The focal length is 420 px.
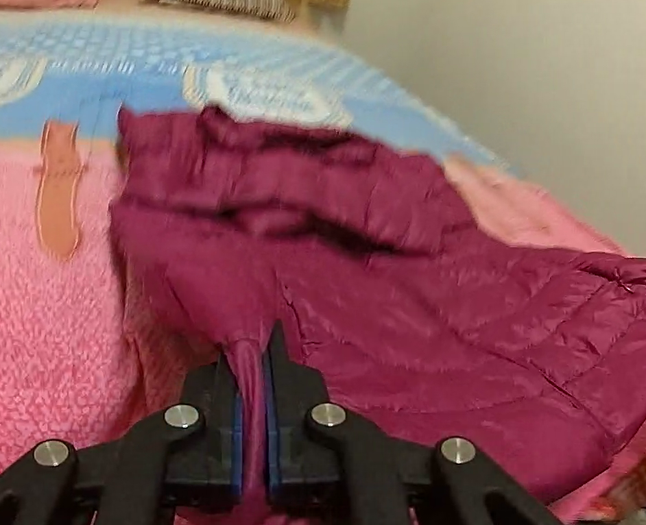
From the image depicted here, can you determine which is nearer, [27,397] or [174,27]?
[27,397]

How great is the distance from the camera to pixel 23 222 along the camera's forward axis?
31.5 centimetres

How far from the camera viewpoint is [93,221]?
35.1 cm

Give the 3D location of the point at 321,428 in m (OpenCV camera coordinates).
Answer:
(0.001, 0.031, 0.076)

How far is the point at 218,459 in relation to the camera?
70mm

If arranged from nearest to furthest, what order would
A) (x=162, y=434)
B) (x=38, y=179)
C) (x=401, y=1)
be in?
(x=162, y=434) < (x=38, y=179) < (x=401, y=1)

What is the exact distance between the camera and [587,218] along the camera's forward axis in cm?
135.5

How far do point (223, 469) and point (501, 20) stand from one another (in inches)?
78.78

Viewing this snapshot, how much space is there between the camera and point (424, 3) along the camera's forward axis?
75.06 inches

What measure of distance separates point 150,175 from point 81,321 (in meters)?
0.148

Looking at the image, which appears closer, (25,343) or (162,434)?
(162,434)

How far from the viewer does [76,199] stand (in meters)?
0.366

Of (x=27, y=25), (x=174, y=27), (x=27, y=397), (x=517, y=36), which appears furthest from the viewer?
(x=517, y=36)

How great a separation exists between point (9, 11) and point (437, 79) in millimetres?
1919

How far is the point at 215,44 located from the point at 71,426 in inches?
41.53

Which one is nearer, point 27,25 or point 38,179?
point 38,179

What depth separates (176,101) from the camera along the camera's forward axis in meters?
0.622

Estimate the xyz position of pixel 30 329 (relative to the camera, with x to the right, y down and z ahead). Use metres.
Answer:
(-0.205, 0.054, 0.247)

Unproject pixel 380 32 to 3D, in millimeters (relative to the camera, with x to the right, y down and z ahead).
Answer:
(369, -1270, 2117)

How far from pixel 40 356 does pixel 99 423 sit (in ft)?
0.213

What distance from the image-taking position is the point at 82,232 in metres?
0.336

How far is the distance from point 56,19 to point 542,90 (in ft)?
5.779

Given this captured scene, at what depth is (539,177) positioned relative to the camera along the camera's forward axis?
5.051 feet
